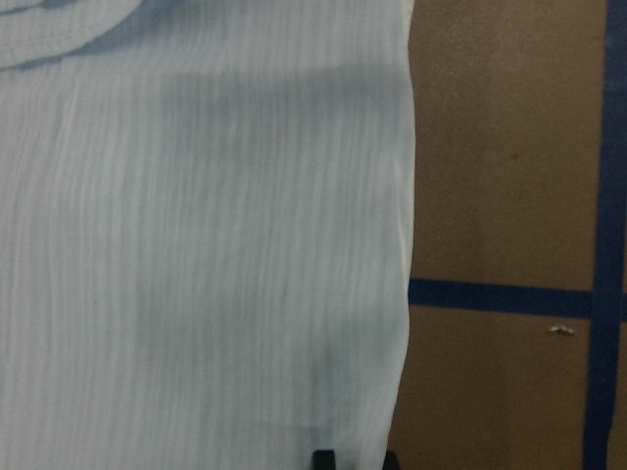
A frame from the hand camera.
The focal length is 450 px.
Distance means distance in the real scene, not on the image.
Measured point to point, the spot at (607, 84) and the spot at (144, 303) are 18.8 cm apart.
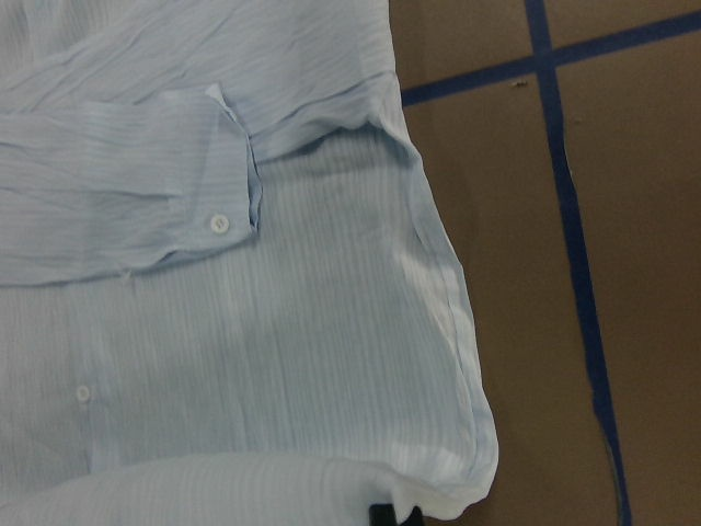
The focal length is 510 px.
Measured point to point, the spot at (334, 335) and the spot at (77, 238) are 20.7 cm apart.
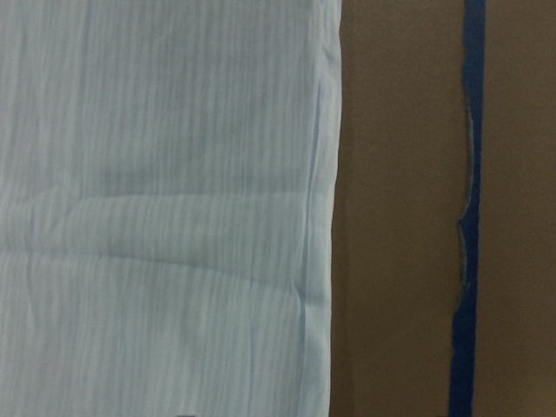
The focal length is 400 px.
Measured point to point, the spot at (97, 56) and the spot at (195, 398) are 16.8 cm apart.
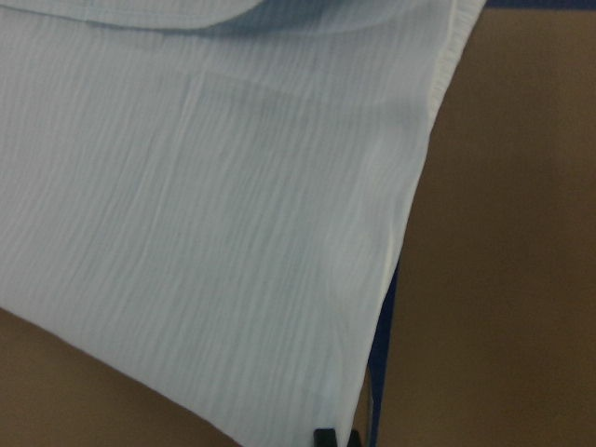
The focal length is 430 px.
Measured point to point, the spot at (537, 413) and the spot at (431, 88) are 16.6 cm apart.
